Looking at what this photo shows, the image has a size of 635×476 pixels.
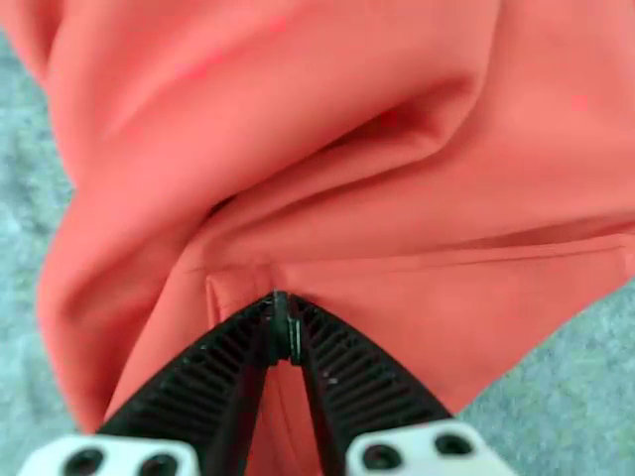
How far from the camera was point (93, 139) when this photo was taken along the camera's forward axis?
0.133m

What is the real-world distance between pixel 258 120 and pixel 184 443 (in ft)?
0.257

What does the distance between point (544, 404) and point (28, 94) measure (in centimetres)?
20.4

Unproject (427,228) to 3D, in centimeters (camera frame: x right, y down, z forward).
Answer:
(3.8, -0.1, 14.0)

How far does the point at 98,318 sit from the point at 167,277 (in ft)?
0.073

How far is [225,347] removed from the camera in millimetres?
105

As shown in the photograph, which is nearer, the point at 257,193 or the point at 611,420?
the point at 257,193

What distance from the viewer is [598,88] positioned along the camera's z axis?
14.3 cm

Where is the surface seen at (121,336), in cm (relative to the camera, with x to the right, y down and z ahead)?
(-5.5, 3.1, 13.5)

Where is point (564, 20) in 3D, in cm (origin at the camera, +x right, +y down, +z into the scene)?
(8.0, -6.6, 14.0)

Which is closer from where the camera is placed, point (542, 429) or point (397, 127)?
point (397, 127)

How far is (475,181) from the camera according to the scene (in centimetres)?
14.0

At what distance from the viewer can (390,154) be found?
13.3 centimetres

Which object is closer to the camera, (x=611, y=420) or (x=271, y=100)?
(x=271, y=100)

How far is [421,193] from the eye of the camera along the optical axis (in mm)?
139

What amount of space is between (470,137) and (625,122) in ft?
0.166

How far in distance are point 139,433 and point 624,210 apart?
0.155m

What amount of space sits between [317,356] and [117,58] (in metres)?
0.098

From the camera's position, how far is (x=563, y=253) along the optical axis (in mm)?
150

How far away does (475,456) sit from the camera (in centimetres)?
7.2

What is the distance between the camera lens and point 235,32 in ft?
0.402
